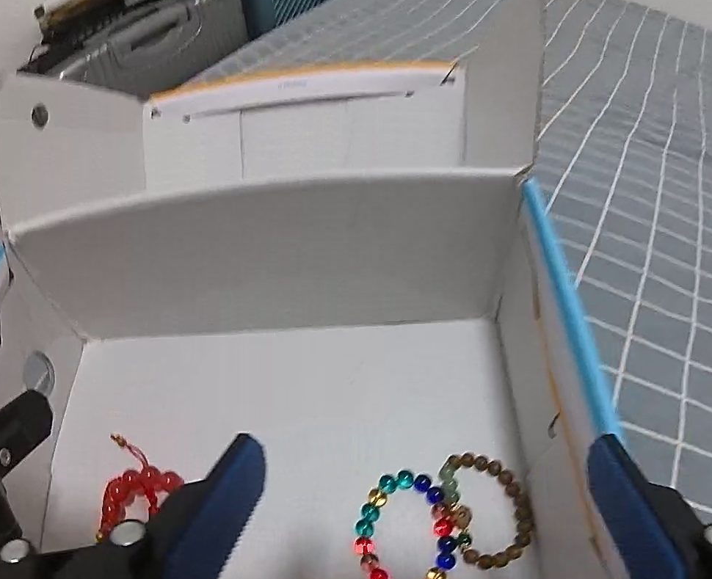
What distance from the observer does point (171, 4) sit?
28.41 inches

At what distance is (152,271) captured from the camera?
0.27 meters

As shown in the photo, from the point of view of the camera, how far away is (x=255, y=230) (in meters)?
0.24

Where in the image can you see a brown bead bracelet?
(500, 523)

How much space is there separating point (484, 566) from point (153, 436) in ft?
0.72

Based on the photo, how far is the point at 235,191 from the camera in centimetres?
22.6

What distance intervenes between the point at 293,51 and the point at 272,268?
62.0cm

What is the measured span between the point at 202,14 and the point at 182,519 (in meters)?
0.93

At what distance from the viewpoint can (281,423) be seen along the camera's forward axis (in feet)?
0.87

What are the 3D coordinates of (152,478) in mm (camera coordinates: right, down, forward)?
(-128, 110, 238)

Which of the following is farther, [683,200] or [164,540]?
[683,200]

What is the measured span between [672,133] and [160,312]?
0.63m

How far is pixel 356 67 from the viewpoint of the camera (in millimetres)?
420

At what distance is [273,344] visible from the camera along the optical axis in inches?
12.01

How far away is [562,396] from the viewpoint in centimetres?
16.4

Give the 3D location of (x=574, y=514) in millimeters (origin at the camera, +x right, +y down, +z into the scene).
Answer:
(85, 91, 150)

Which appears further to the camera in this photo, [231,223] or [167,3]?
[167,3]

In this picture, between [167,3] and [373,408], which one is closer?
[373,408]
